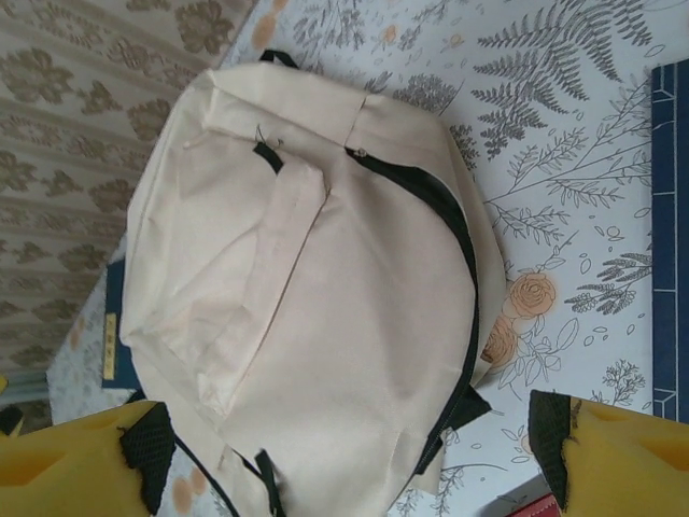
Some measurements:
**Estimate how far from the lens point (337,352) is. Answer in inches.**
11.2 inches from the camera.

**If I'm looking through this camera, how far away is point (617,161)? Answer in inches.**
Approximately 9.2 inches.

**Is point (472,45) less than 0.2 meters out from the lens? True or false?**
false

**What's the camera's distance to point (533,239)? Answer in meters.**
It's about 0.260 meters away.

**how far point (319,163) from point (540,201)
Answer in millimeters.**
That's roughly 173 millimeters.

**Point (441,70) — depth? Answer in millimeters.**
Looks like 314 millimeters.

